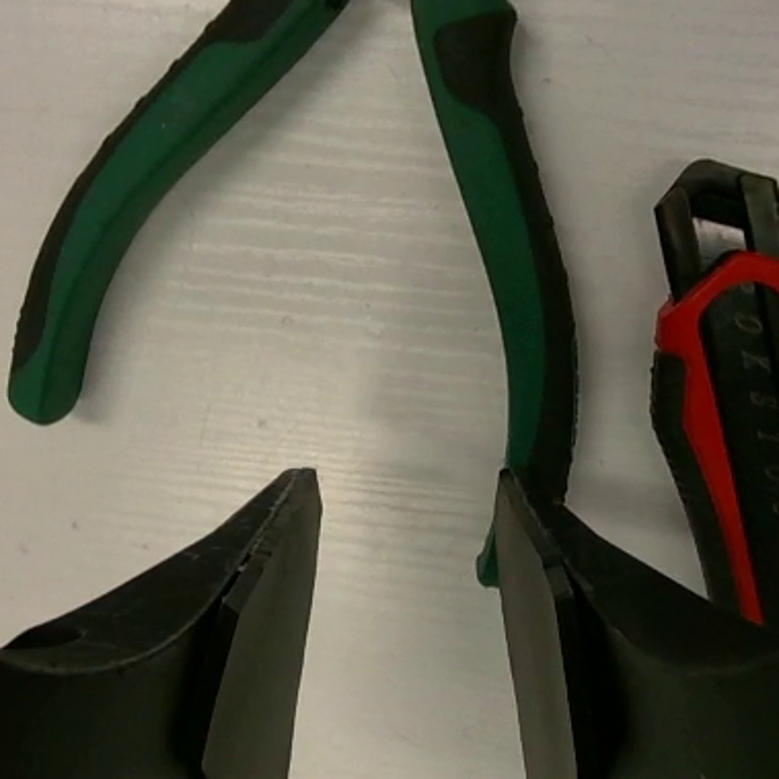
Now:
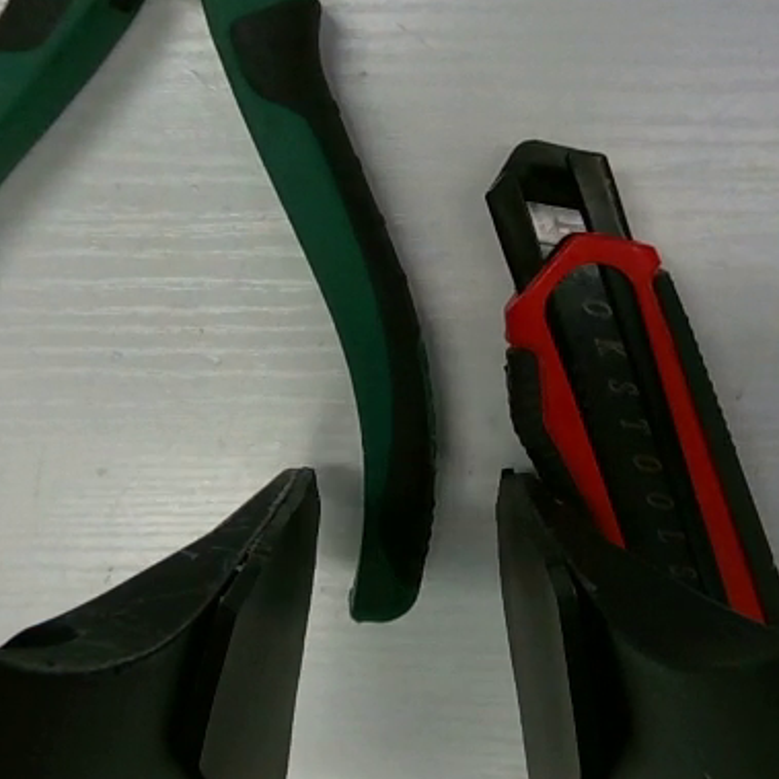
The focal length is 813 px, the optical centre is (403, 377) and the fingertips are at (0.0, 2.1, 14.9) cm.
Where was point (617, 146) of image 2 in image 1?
out of view
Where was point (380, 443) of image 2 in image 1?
[525, 426]
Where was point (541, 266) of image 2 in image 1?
[700, 279]
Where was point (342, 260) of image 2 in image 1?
[512, 255]
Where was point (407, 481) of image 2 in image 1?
[547, 464]
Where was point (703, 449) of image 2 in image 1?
out of view
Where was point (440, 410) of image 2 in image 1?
[585, 401]
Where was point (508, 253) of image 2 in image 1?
[669, 264]
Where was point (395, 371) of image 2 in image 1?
[548, 361]
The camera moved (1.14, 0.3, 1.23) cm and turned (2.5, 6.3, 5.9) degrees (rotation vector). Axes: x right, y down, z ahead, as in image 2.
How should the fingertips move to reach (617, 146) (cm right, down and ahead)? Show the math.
Match in image 1: out of view, so can't triangulate
Depth by eye ~ 13.6 cm
Right of the camera = (x - centre x) * depth / focal length = (617 - 403) * 13.6 / 813 = 3.6 cm
Down from the camera = (y - centre y) * depth / focal length = (146 - 377) * 13.6 / 813 = -3.9 cm
Offset = (right, down, depth) - fingertips = (3.6, -3.9, 13.6) - (0.0, 2.1, 14.9) = (3.6, -6.0, -1.3) cm
Between the fingers? no
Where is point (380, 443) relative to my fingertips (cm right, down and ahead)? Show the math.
Match in image 1: (525, 426)
Lens distortion: small
Without the rotation = (525, 426) rotated by (-2.5, -6.3, -5.9) degrees = (441, 453)
Disparity in x = 441 - 380 = 61 px
Pixels from centre = 441 - 403 = 38 px
Depth = (focal length * move right - pixels from centre * move ahead) / disparity = (813 * 1.14 - 38 * 1.23) / 61 = (926.82 - 46.74) / 61 = 880.08 / 61 = 14.4 cm
Right of the camera = (x - centre x) * depth / focal length = (380 - 403) * 14.4 / 813 = -0.4 cm
Down from the camera = (y - centre y) * depth / focal length = (443 - 377) * 14.4 / 813 = 1.2 cm
Offset = (right, down, depth) - fingertips = (-0.4, 1.2, 14.4) - (0.0, 2.1, 14.9) = (-0.4, -0.9, -0.5) cm
Between the fingers? yes
